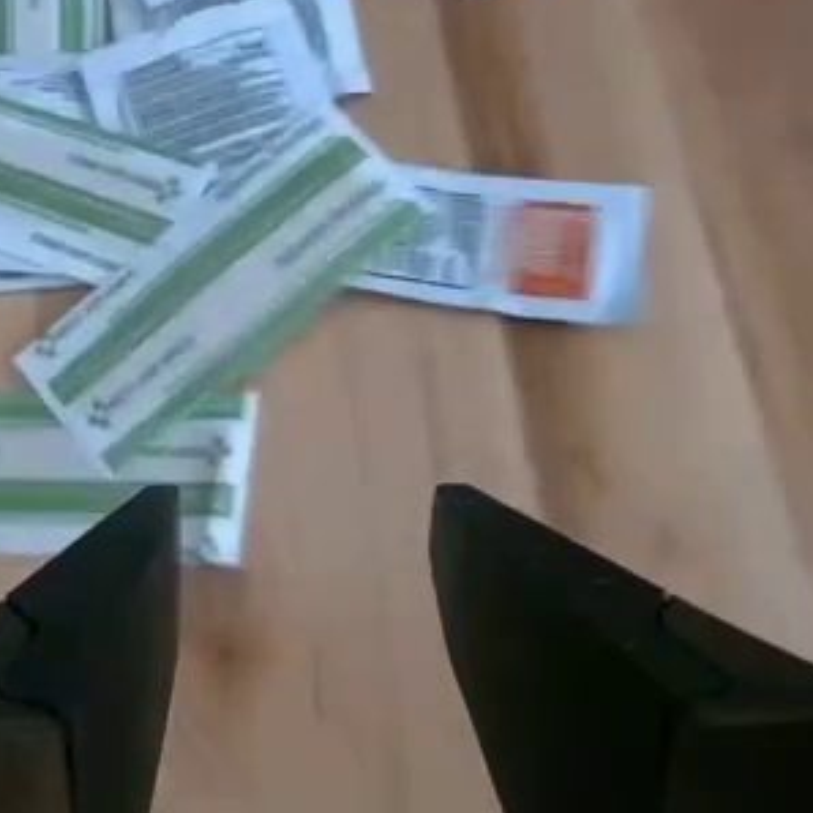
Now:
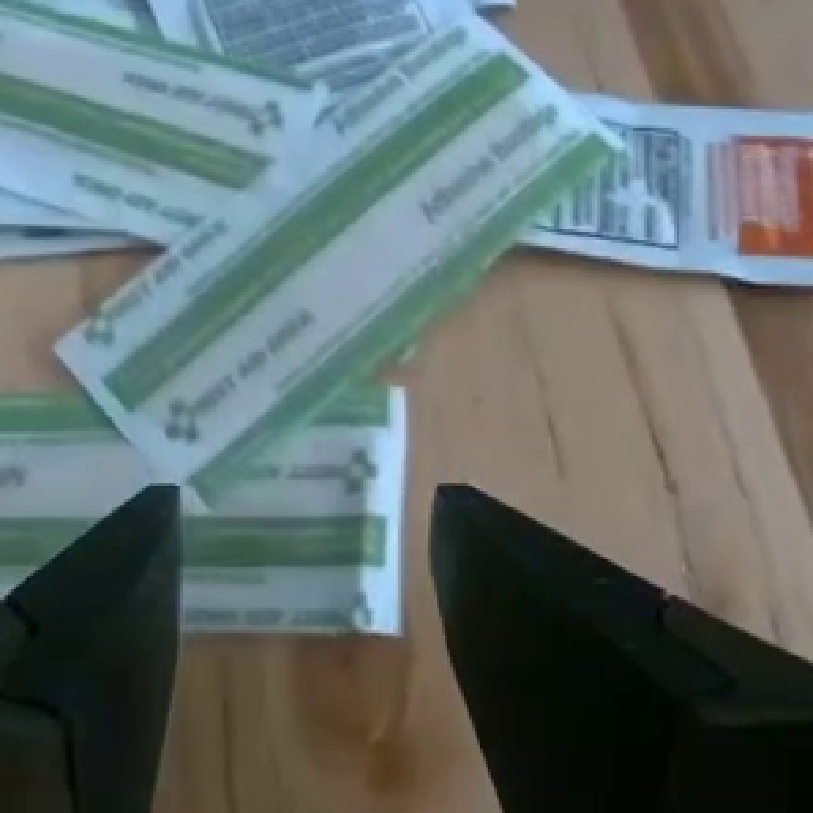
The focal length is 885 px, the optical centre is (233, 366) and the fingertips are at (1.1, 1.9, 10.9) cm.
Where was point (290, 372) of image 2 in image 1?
[175, 379]
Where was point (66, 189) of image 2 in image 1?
[26, 244]
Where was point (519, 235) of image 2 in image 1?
[346, 280]
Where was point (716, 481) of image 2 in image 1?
[474, 464]
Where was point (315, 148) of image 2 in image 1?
[202, 213]
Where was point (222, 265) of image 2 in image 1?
[132, 301]
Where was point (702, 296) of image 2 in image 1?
[481, 326]
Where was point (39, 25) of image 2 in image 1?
[11, 117]
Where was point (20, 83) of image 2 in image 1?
out of view
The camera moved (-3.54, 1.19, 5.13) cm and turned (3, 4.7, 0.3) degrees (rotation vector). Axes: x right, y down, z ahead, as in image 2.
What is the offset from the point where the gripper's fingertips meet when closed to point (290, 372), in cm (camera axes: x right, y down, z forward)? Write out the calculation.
Match in image 1: (175, 379)
Lens distortion: small
Corrected for the turn = (175, 379) rotated by (-3, -4.7, -0.3) degrees = (102, 426)
Parallax in x = 102 − 290 = -188 px
Pixels from centre = 102 − 233 = -131 px
Depth = (focal length × move right − pixels from centre × move ahead) / parallax = (885 × (-3.54) − (-131) × 5.13) / (-188) = (-3132.9 − (-672.03)) / (-188) = -2460.87 / (-188) = 13.1 cm
Right of the camera = (x − centre x) × depth / focal length = (290 − 233) × 13.1 / 885 = 0.8 cm
Down from the camera = (y − centre y) × depth / focal length = (372 − 366) × 13.1 / 885 = 0.1 cm
From the fingertips = (right, down, depth) − fingertips = (0.8, 0.1, 13.1) − (1.1, 1.9, 10.9) = (-0.3, -1.8, 2.2) cm
Between the fingers? no
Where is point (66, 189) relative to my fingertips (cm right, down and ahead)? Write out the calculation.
Match in image 1: (26, 244)
Lens distortion: small
Corrected for the turn = (26, 244) rotated by (-3, -4.7, -0.3) degrees = (-51, 290)
Parallax in x = -51 − 66 = -117 px
Pixels from centre = -51 − 233 = -284 px
Depth = (focal length × move right − pixels from centre × move ahead) / parallax = (885 × (-3.54) − (-284) × 5.13) / (-117) = (-3132.9 − (-1456.92)) / (-117) = -1675.98 / (-117) = 14.3 cm
Right of the camera = (x − centre x) × depth / focal length = (66 − 233) × 14.3 / 885 = -2.7 cm
Down from the camera = (y − centre y) × depth / focal length = (189 − 366) × 14.3 / 885 = -2.9 cm
From the fingertips = (right, down, depth) − fingertips = (-2.7, -2.9, 14.3) − (1.1, 1.9, 10.9) = (-3.8, -4.8, 3.4) cm
Between the fingers? no
